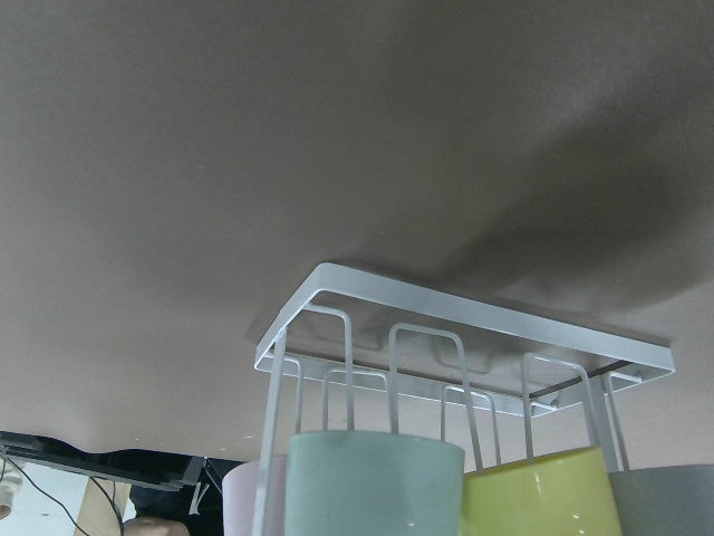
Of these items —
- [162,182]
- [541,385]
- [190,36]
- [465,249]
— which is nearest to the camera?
[190,36]

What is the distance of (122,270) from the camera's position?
263 millimetres

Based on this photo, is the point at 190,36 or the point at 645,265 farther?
the point at 645,265

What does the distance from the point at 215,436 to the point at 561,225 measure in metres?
0.51

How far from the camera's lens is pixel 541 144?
0.564 feet

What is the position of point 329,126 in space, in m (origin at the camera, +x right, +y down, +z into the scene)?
(-0.009, -0.047, 0.170)

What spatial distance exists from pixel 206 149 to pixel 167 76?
31 mm

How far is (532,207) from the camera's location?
0.661 feet

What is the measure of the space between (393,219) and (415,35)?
0.279 feet

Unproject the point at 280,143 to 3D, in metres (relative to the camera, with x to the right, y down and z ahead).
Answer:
(-0.026, -0.044, 0.178)

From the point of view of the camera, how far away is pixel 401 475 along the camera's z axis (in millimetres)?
187

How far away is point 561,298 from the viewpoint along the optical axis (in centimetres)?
26.6

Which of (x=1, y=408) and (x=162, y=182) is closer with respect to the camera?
(x=162, y=182)

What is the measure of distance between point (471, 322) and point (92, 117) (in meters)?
0.19

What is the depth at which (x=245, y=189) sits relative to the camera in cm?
20.1

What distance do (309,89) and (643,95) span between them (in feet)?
0.32

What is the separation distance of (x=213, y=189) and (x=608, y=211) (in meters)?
0.15

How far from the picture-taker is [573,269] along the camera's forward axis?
0.788 ft

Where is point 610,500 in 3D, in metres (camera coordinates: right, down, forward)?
(0.109, 0.099, 0.222)

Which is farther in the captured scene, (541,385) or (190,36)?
(541,385)

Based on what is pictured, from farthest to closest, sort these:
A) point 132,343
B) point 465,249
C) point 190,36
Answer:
point 132,343 → point 465,249 → point 190,36

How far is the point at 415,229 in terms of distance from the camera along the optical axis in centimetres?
21.8

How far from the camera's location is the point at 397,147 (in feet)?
0.58
